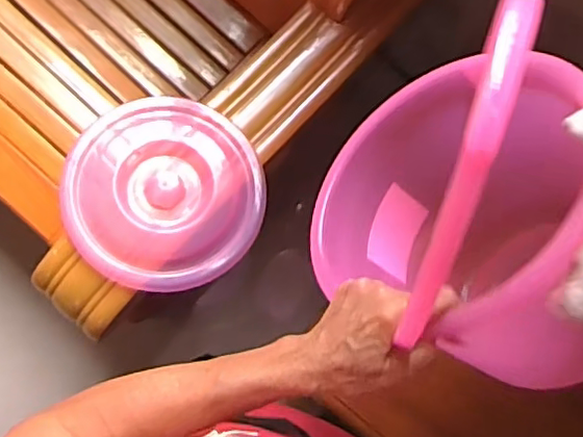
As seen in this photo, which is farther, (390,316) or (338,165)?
(338,165)

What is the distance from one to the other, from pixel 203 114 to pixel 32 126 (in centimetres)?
37.6

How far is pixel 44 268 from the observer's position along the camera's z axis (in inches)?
31.46

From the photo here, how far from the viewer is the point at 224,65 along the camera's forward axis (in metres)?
1.131

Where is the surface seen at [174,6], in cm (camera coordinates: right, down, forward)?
(-21.6, -39.0, 115.2)

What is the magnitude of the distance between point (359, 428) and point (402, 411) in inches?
2.63

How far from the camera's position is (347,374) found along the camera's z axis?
42.2 centimetres

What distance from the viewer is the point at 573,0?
927 millimetres

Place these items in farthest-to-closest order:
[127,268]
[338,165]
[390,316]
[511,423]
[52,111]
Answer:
[52,111] > [511,423] > [127,268] > [338,165] > [390,316]

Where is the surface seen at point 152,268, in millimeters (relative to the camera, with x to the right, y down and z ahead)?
(-171, 62, 771)

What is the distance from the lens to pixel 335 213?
1.860 ft

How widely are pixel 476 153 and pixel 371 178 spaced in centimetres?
26.5

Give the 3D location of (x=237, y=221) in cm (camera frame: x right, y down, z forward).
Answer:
(-6.9, 0.3, 80.2)

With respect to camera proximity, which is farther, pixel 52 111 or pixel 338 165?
pixel 52 111

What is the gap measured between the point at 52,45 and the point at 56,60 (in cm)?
3.1

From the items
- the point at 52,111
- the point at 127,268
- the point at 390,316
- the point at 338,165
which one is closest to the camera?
the point at 390,316

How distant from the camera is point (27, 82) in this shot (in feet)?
3.479

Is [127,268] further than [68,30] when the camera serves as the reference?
No

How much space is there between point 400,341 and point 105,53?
35.02 inches

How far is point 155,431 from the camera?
413 millimetres

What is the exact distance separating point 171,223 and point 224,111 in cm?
18.5

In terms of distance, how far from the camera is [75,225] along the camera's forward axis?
30.35 inches

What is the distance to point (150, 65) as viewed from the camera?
3.678 ft
